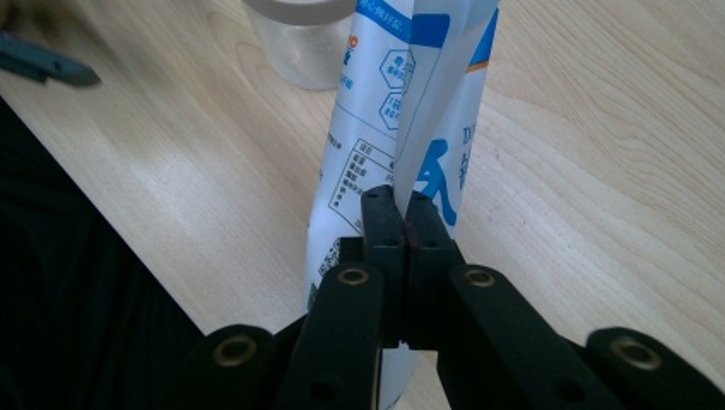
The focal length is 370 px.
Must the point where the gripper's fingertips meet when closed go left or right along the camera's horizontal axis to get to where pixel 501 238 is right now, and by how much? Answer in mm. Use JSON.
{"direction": "right", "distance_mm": 81}

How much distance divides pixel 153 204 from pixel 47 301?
11.8 centimetres

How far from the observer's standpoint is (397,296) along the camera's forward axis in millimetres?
82

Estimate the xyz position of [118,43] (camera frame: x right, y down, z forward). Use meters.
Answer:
(-0.163, -0.108, 0.248)

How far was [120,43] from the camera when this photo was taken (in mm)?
248

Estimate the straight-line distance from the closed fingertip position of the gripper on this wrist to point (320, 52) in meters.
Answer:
0.125

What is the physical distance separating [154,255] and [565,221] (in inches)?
10.32

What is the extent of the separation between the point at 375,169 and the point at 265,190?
124mm

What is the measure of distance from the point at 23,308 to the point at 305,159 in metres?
0.221

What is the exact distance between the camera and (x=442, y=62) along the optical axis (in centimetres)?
9.1

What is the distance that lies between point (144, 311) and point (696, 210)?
1.313ft

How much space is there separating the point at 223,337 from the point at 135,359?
0.911 ft

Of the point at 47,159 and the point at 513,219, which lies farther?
the point at 47,159

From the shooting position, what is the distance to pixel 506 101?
24.7cm

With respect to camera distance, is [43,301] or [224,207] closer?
[224,207]

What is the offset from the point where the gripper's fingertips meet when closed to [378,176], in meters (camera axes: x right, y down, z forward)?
(-0.003, -0.017, 0.021)

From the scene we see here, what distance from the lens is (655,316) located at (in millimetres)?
234

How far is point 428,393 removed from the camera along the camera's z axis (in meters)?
0.225

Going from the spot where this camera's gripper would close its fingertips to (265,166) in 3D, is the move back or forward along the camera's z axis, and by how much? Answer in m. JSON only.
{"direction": "forward", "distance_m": 0.127}

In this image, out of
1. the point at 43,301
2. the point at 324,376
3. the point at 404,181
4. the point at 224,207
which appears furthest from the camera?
the point at 43,301

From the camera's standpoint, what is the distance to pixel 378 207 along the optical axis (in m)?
0.100

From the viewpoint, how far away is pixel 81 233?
0.923 ft

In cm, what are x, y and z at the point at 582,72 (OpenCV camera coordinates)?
(15.0, -9.0, 25.1)

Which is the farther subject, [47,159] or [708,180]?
[47,159]

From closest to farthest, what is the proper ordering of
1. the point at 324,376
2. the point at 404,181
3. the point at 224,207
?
1. the point at 324,376
2. the point at 404,181
3. the point at 224,207

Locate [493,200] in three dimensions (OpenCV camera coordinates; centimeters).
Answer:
(8.5, -0.3, 24.0)

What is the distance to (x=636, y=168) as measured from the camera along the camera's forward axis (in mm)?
244
